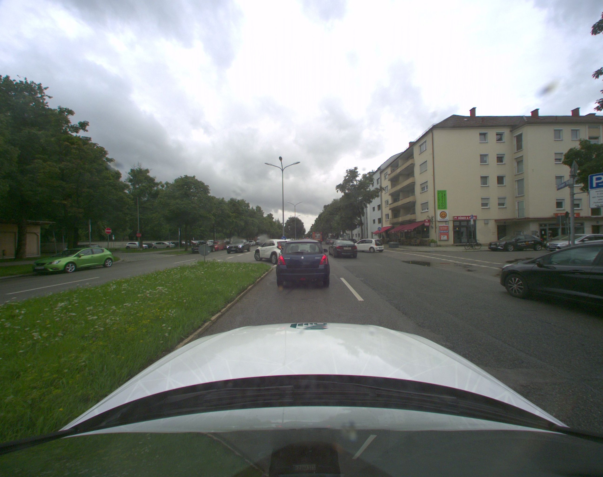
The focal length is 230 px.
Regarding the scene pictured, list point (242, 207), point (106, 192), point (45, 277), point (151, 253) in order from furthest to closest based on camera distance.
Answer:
point (242, 207) > point (151, 253) > point (106, 192) > point (45, 277)

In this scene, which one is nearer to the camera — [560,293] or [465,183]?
[560,293]

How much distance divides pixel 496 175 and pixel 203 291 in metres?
36.0

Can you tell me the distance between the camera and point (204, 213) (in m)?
31.8

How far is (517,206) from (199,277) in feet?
121

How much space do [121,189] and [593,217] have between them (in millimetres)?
48933

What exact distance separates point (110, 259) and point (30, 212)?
1176 centimetres

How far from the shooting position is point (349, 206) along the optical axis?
33.0 meters

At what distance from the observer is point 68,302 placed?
14.7ft

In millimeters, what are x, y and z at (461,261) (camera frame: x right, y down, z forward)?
(9764, 1485, 14175)

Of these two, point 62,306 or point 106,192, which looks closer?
point 62,306

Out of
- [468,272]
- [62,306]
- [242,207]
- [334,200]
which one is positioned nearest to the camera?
[62,306]

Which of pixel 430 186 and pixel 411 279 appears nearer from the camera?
pixel 411 279

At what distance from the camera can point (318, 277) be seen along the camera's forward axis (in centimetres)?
678

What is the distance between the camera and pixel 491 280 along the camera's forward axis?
8.07 metres

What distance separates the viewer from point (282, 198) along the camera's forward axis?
26.6 metres

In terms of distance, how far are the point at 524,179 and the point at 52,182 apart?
148 ft

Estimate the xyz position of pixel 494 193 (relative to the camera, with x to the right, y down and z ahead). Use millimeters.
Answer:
(23645, -5413, 28280)

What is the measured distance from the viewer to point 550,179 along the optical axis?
2659cm

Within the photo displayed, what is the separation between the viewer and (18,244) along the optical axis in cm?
1986

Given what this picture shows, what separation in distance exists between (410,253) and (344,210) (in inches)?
630

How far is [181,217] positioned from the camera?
3117cm

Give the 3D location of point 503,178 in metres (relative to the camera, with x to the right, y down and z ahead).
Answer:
(25.85, -7.56, 29.51)
